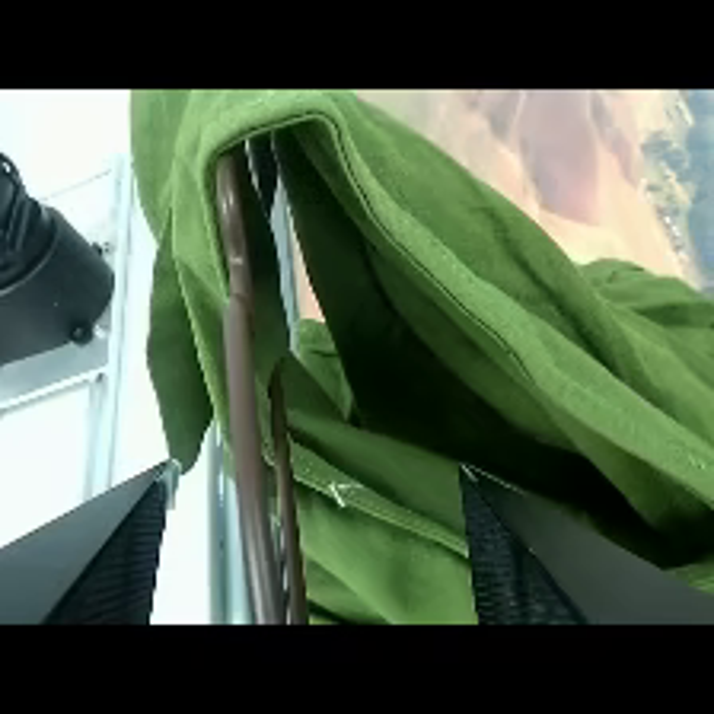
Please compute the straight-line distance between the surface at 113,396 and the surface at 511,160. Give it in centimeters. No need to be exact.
35

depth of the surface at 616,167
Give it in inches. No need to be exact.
19

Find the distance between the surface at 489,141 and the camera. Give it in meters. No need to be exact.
0.55

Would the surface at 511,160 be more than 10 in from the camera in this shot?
yes

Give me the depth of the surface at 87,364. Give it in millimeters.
605

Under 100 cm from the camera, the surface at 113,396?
yes

